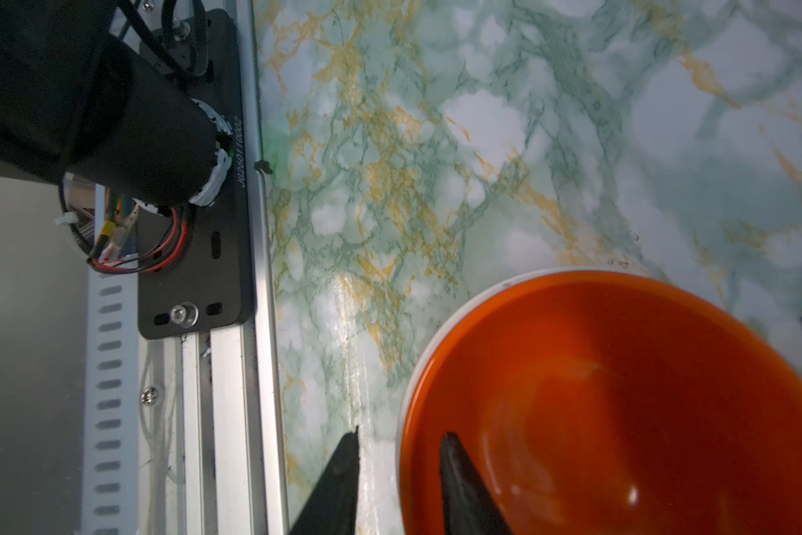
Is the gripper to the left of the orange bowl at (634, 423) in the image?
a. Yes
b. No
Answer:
a
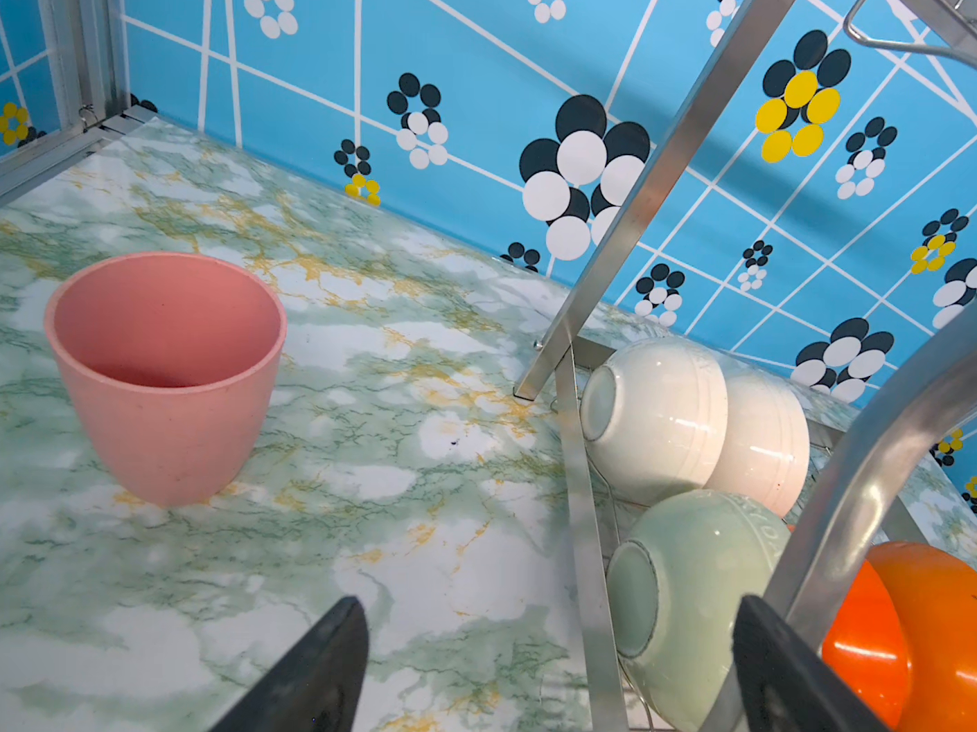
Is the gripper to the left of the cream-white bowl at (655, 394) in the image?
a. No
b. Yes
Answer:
b
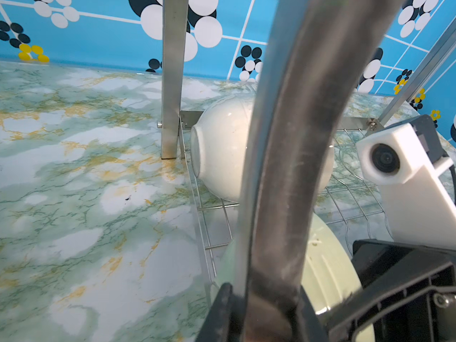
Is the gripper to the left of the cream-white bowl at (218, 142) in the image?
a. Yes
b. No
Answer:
b
